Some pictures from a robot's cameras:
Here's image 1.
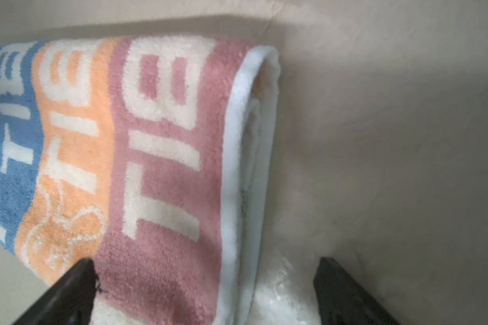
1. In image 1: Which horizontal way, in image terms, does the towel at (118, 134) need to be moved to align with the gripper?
right
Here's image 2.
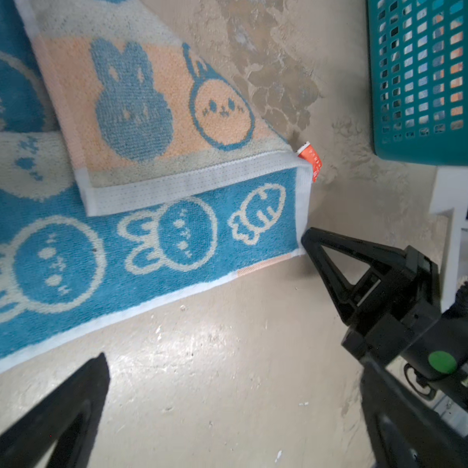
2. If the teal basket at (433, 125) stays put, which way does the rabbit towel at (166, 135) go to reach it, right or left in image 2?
right
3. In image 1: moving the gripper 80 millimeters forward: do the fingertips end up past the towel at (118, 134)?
yes
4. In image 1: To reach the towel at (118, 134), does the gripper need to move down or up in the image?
up
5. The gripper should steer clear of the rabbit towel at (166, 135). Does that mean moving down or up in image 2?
down
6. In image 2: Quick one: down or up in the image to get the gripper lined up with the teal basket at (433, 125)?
up
